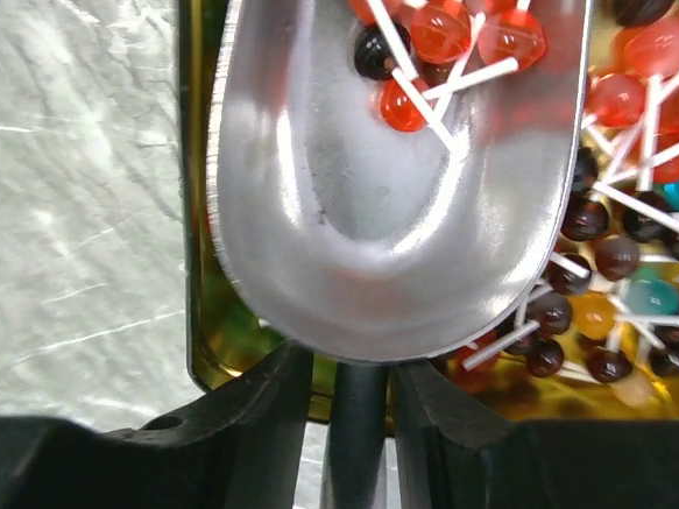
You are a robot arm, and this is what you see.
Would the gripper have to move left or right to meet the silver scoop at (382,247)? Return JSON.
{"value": "right"}
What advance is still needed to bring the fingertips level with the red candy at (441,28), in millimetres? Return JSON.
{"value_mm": 29}
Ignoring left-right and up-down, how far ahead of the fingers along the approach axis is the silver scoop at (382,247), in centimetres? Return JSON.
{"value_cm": 0.6}
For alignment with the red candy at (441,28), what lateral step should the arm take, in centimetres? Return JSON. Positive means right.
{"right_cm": 2.3}
